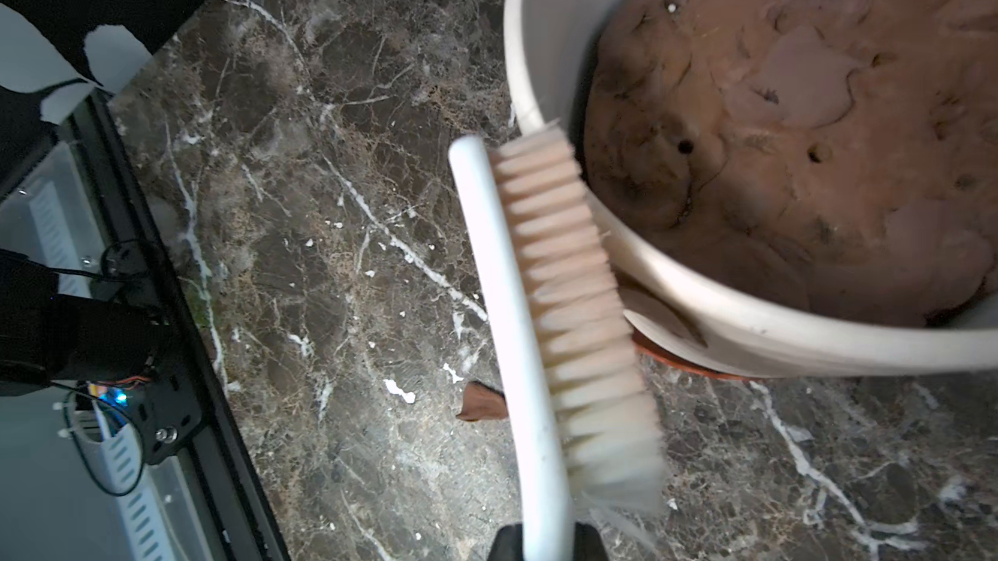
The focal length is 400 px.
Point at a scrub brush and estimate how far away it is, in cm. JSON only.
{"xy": [520, 314], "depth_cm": 8.5}
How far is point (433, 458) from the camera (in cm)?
29.0
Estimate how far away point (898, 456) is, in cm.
22.4
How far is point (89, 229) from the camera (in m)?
0.42
